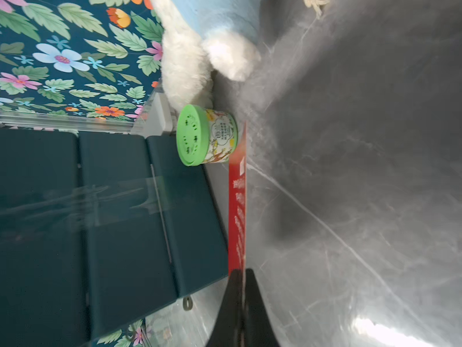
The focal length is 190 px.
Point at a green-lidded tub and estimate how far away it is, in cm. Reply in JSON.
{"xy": [206, 129], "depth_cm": 21.1}
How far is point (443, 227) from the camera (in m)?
0.105
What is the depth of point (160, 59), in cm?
42.3
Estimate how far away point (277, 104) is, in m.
0.189
